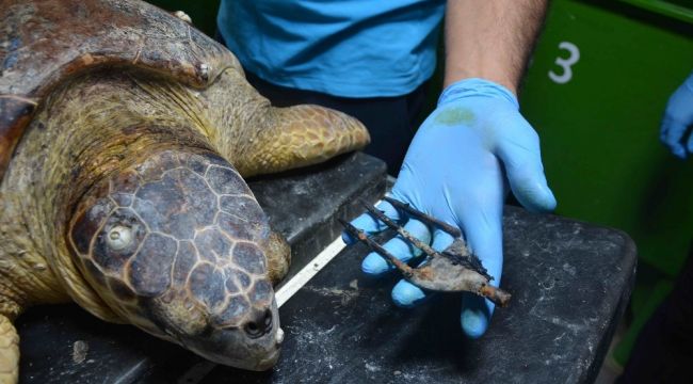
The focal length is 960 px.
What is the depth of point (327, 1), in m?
0.855
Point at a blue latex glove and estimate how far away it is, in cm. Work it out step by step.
Pixel: (463, 186)
Edges: (412, 305), (499, 85)
Span in the image = √((499 − 412)² + (305 − 85)²) = 237 px
True span ≈ 17.5 cm
Depth = focal length × true span ÷ span in the image = 960 × 17.5 ÷ 237 = 70.9 cm
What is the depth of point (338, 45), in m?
0.889
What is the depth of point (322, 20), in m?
0.869
